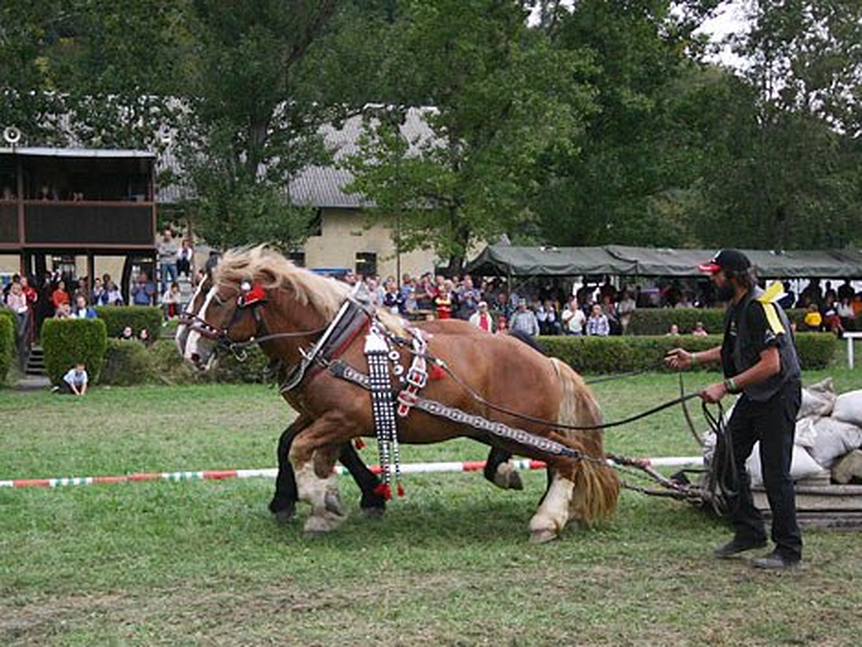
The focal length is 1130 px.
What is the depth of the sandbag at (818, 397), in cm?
849.2
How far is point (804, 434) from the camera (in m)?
8.00
